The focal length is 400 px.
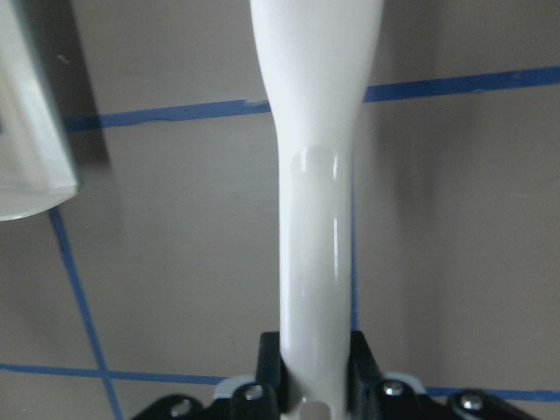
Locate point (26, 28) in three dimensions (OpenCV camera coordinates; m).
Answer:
(-0.179, -0.124, 0.278)

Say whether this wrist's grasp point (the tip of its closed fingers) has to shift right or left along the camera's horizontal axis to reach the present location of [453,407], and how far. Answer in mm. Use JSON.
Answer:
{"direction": "right", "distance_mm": 34}

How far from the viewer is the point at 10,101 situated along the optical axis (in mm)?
307

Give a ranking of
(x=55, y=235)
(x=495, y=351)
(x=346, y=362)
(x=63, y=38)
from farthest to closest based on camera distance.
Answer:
(x=55, y=235) > (x=495, y=351) > (x=63, y=38) > (x=346, y=362)

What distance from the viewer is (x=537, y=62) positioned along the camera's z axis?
228mm

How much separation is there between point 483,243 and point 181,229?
0.22 m

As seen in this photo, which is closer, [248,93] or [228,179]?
[248,93]

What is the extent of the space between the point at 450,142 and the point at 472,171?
0.96 inches

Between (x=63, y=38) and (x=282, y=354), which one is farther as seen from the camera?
(x=63, y=38)

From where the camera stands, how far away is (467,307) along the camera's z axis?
0.962 feet

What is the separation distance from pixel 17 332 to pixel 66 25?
302mm

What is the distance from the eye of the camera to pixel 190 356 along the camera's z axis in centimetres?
36.5

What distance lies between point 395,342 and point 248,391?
23.3cm

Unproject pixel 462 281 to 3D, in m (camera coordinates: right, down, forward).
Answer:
(0.126, 0.053, 0.287)

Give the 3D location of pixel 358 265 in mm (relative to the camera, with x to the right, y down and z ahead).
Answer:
(54, 43, 299)

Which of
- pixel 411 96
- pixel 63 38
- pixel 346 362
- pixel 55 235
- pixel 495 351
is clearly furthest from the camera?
pixel 55 235

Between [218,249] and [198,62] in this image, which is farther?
[218,249]

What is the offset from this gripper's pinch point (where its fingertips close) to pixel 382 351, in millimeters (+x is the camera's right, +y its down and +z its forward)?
(67, 55, 162)

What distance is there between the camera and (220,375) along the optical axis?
36.5 centimetres

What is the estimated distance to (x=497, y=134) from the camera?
24.7 centimetres

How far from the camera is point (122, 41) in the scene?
0.889 ft

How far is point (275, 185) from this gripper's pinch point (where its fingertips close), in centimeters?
15.1

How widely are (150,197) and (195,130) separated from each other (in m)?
0.07

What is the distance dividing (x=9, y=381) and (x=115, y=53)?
37.5cm

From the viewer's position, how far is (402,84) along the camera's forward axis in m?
0.25

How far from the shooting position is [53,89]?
11.64 inches

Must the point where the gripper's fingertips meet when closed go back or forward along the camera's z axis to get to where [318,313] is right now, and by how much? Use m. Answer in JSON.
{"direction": "back", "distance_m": 0.028}
